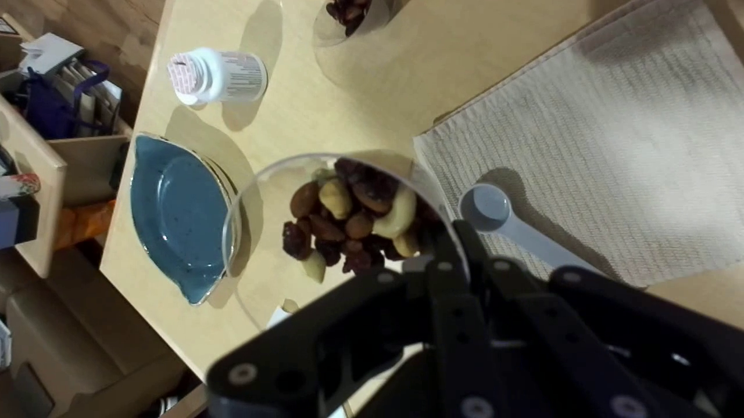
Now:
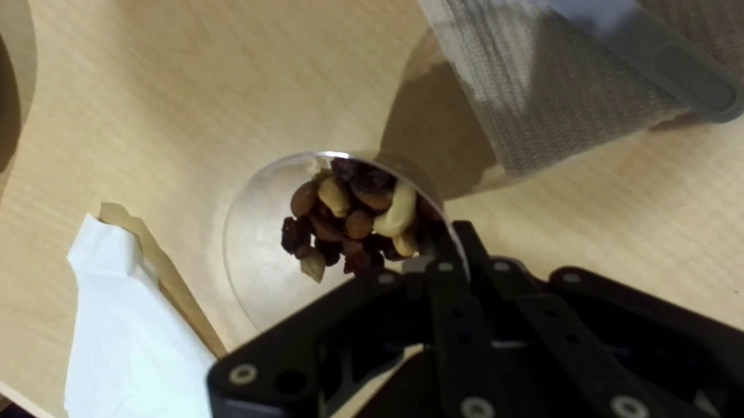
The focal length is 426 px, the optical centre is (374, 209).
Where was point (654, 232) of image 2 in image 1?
hidden
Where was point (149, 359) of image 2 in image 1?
hidden
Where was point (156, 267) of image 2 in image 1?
hidden
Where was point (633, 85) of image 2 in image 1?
hidden
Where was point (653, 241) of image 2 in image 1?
hidden
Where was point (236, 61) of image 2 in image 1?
hidden
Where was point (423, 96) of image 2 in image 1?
hidden
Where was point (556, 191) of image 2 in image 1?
hidden
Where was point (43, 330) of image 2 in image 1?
hidden
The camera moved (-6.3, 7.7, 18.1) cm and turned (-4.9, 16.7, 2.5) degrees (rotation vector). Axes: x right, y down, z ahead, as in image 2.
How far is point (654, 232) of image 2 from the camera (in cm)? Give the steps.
Match in image 1: hidden, so can't triangulate
Depth: about 22.7 cm
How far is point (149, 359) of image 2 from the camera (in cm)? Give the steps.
Match in image 1: hidden, so can't triangulate
Depth: about 30.7 cm
